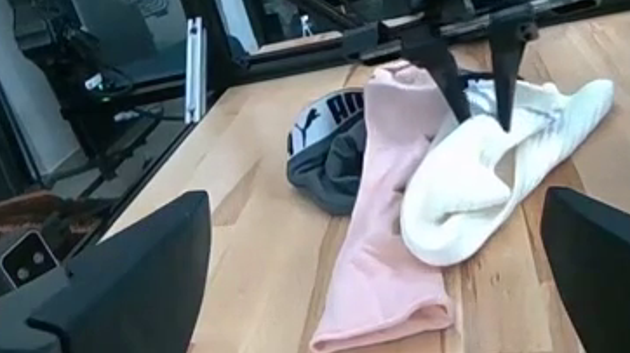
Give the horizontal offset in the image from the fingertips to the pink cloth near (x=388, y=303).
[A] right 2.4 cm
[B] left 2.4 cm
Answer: [A] right 2.4 cm
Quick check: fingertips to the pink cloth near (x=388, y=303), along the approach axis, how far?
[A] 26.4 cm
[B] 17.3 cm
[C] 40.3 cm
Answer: [B] 17.3 cm
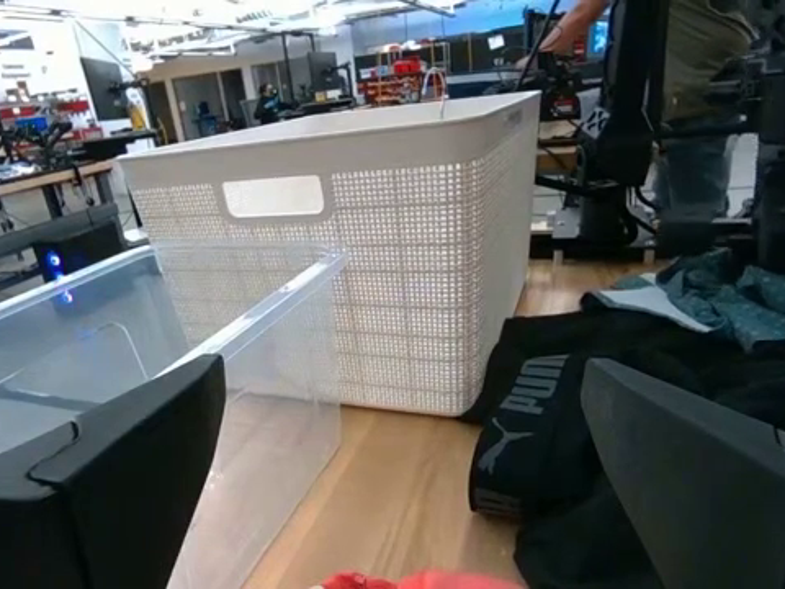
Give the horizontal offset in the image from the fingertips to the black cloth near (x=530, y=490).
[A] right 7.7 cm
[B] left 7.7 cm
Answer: [A] right 7.7 cm
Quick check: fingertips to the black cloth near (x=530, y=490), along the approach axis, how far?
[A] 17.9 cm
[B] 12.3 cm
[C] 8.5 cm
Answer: [B] 12.3 cm
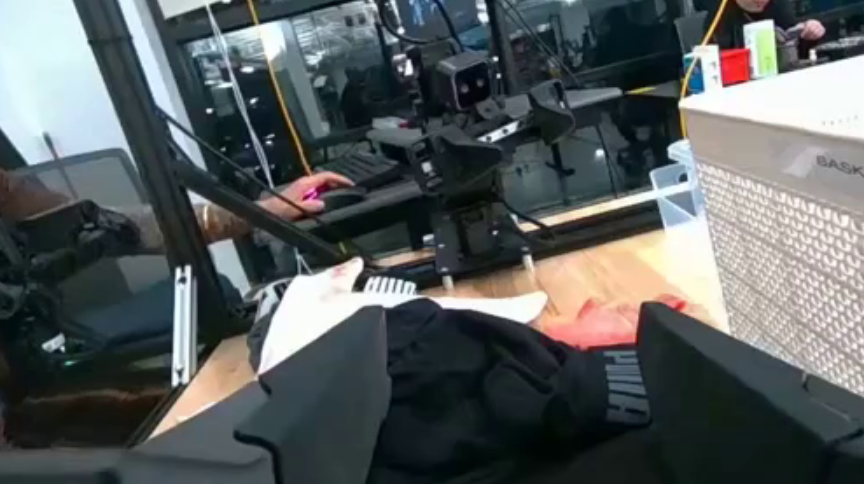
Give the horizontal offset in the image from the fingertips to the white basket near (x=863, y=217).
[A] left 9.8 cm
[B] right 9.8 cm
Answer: [B] right 9.8 cm
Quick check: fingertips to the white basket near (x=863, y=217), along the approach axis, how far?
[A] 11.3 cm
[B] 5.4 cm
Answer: [B] 5.4 cm
